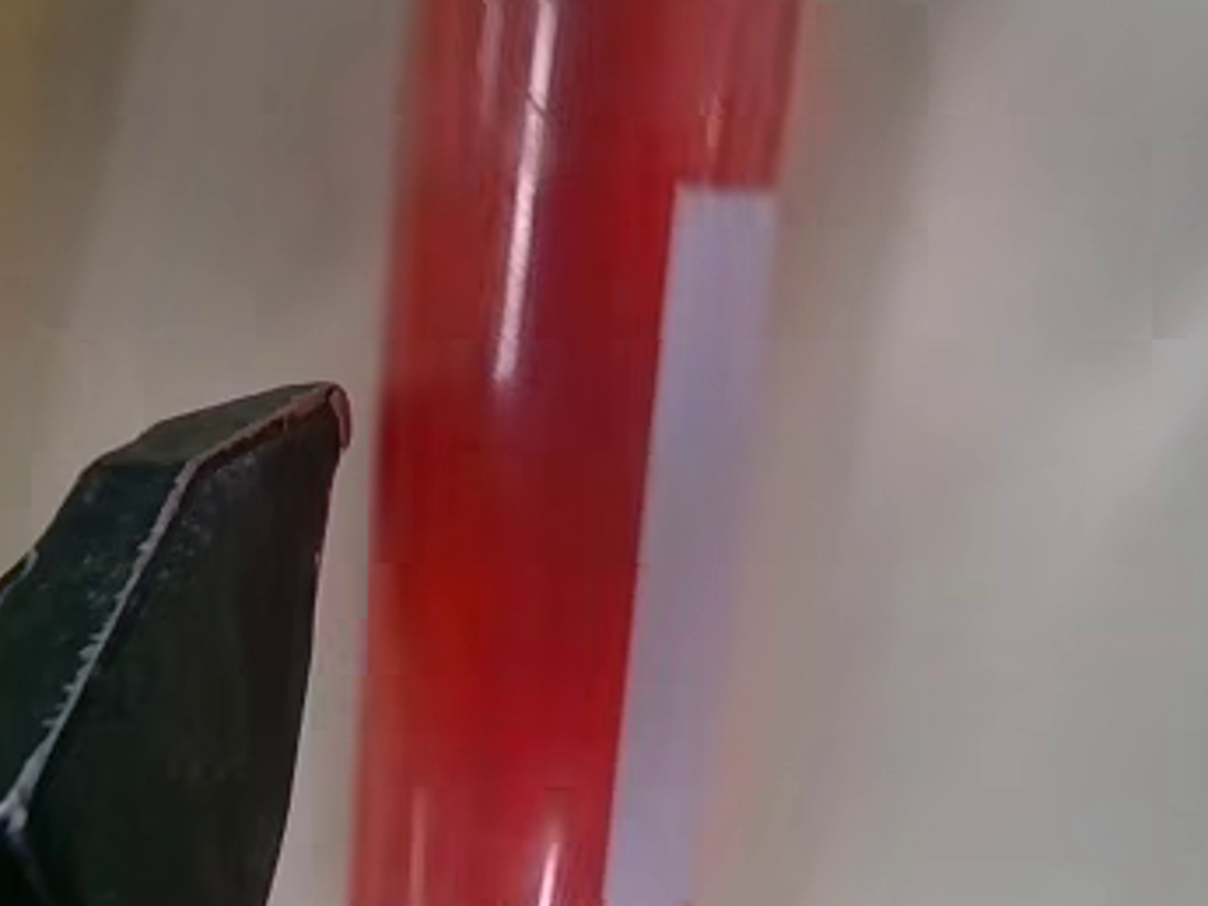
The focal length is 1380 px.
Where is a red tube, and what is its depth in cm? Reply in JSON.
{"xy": [600, 57], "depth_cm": 9.7}
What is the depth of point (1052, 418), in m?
0.121
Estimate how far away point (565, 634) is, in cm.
9.7
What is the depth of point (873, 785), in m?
0.124
